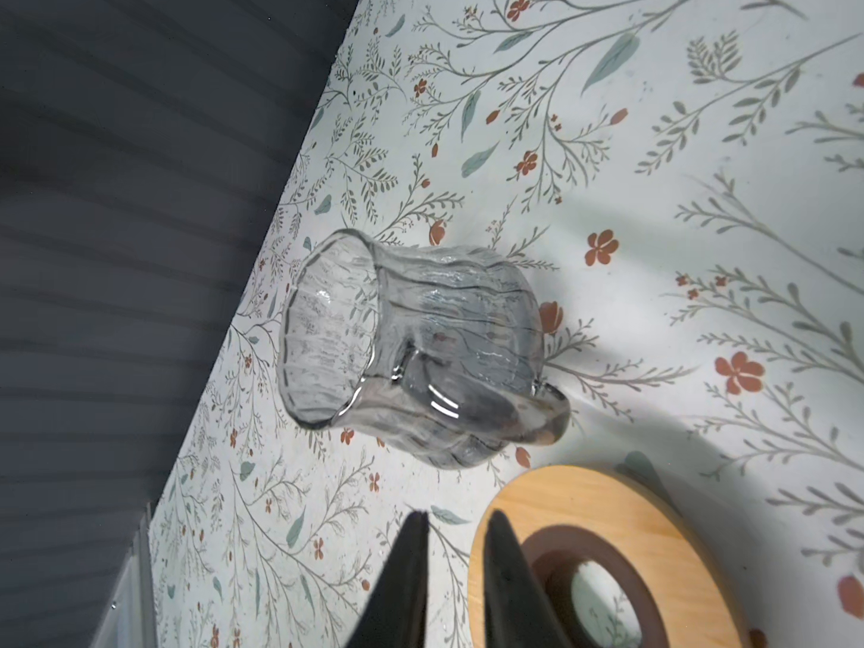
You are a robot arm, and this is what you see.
To land the fingertips on the pitcher, translate the gripper 1 cm to the left, 1 cm up and 6 cm forward.
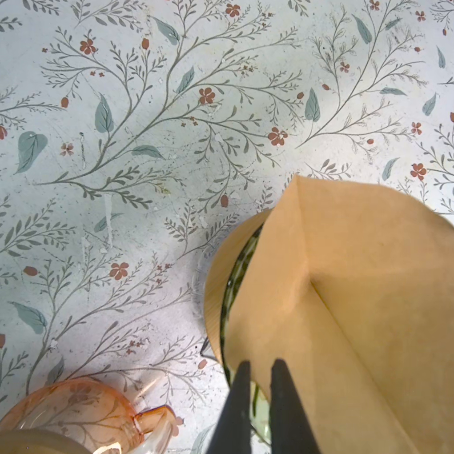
To land the fingertips on the brown paper coffee filter at column 422, row 406, translate the gripper 6 cm to the right, 3 cm down and 1 cm forward.
